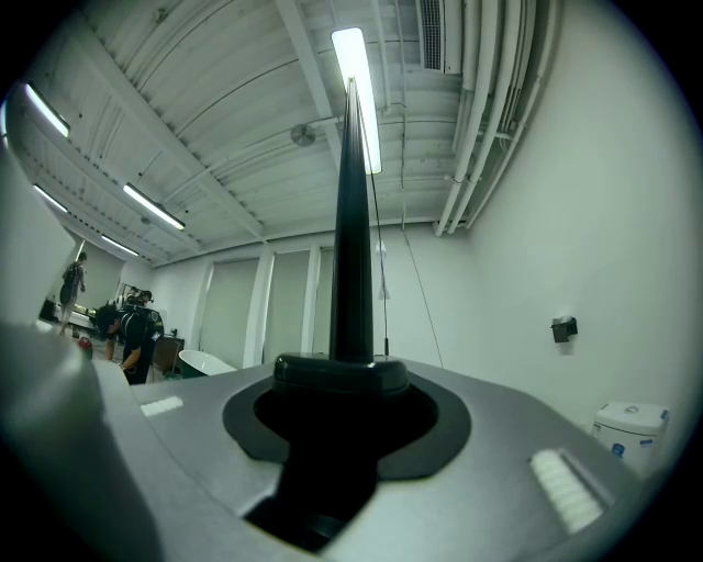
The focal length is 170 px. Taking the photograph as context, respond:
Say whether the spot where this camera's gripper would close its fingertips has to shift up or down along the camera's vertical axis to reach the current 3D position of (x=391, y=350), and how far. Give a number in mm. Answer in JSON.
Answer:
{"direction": "down", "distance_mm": 762}

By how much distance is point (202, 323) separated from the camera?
249.0 centimetres

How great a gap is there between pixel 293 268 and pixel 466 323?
2.417 m

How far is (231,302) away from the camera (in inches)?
97.74

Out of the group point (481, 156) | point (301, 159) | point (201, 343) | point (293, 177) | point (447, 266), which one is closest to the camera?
point (481, 156)

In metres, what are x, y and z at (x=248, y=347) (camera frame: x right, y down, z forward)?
(-1.392, 0.982, 1.990)

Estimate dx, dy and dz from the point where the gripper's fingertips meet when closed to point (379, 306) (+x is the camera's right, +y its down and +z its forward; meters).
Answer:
(0.364, 0.303, 1.810)

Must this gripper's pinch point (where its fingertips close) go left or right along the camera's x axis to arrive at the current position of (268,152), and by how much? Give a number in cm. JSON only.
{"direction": "left", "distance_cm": 78.8}

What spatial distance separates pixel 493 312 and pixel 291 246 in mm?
2832

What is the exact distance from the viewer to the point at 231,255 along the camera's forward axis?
2737 mm

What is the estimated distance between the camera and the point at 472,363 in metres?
1.413

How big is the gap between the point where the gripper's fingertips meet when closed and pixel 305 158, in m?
1.865

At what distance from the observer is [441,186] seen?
1.684 meters

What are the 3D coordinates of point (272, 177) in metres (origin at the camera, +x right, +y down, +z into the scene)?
(-0.860, -1.125, 1.608)

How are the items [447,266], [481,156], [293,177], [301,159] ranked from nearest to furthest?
1. [481,156]
2. [301,159]
3. [293,177]
4. [447,266]

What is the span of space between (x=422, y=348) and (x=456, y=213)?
160.0cm

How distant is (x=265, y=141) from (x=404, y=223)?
6.366ft

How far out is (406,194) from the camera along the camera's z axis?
1.871 metres

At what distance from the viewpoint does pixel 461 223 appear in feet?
6.216

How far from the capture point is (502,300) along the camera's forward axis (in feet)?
4.239

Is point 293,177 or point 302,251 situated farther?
point 302,251

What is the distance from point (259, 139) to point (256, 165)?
1.029ft

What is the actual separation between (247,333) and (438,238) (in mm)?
2957

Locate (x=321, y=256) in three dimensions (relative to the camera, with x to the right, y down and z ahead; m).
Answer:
(-0.424, -0.311, 2.474)

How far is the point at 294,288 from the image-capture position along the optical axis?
2336 mm

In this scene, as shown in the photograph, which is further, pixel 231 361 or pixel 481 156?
pixel 231 361
